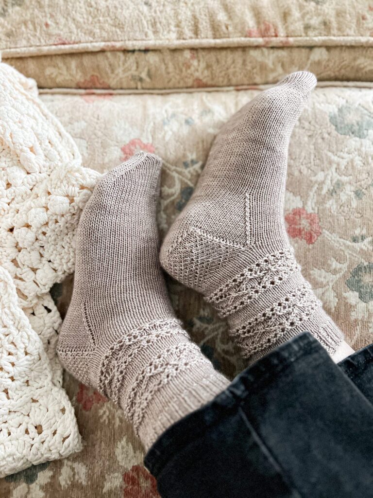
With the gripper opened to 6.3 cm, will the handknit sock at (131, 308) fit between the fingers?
No

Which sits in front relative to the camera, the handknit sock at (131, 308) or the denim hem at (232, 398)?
The denim hem

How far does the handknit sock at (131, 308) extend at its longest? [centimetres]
24.7 cm

